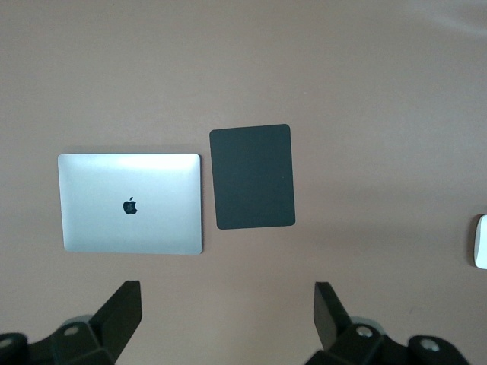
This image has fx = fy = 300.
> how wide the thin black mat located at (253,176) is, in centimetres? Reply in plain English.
Approximately 16.4 cm.
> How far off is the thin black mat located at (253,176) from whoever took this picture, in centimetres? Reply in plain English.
Around 60.8 cm.
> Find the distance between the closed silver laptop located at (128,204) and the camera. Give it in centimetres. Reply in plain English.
Roughly 61.9 cm.
